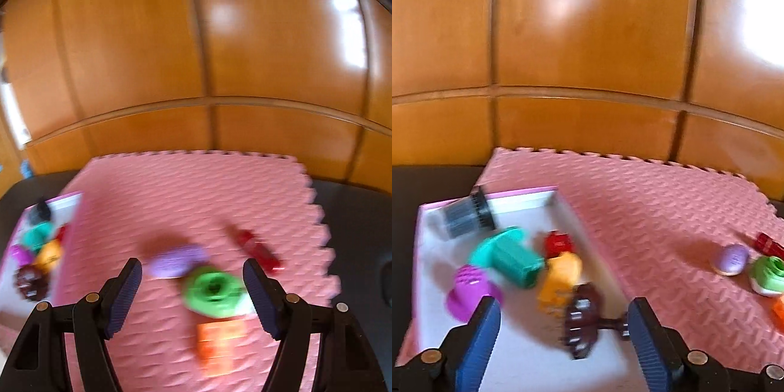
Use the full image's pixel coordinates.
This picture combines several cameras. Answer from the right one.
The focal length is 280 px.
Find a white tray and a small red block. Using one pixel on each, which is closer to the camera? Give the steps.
White tray: pixel (520, 383), depth ≈ 19.7 cm
Small red block: pixel (558, 243), depth ≈ 30.9 cm
Compare the depths: 19.7 < 30.9
Answer: white tray
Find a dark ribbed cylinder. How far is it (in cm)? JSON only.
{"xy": [468, 213], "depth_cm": 30.4}
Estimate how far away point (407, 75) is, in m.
0.455
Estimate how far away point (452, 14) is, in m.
0.383
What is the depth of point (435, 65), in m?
0.448
